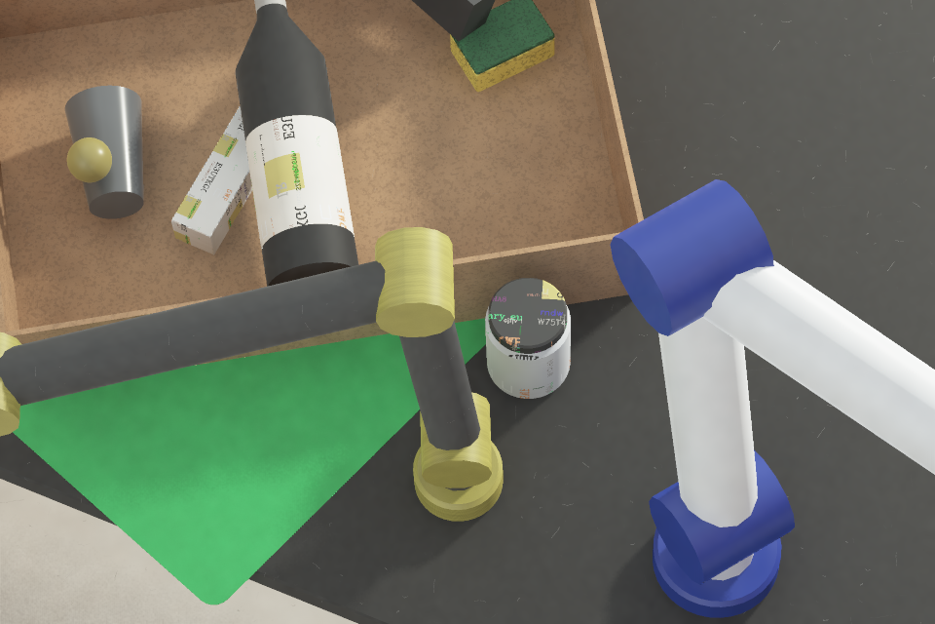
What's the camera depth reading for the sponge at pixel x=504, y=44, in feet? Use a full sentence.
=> Relative to the camera, the sponge at pixel x=504, y=44 sits at a depth of 9.7 feet.
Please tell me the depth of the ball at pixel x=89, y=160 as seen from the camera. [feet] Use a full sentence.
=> The ball at pixel x=89, y=160 has a depth from the camera of 9.3 feet.
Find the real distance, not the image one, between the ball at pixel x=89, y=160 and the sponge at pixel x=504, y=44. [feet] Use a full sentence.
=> As the crow flies, the ball at pixel x=89, y=160 to the sponge at pixel x=504, y=44 is 1.4 feet.
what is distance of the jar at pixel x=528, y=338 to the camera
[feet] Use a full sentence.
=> The depth of the jar at pixel x=528, y=338 is 9.0 feet.
